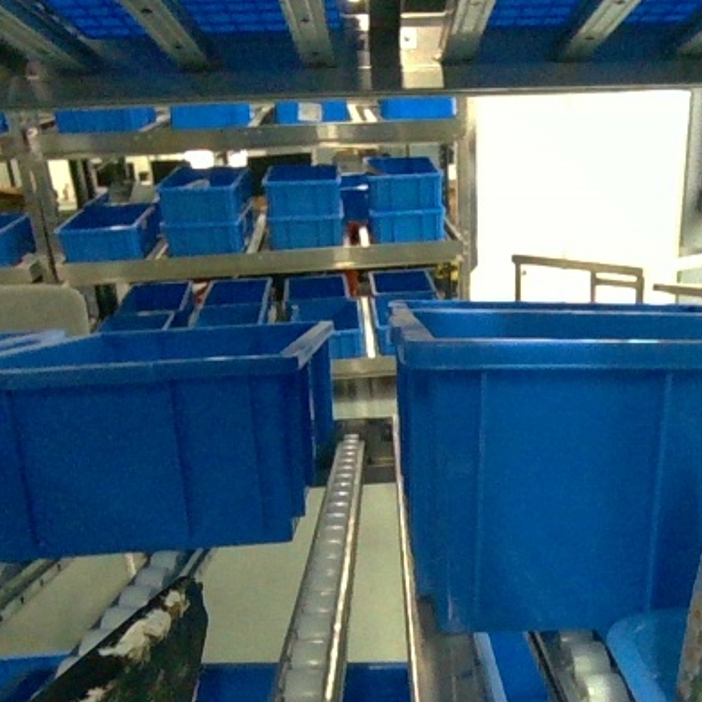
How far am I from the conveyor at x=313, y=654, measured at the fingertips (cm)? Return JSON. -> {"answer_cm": 40}
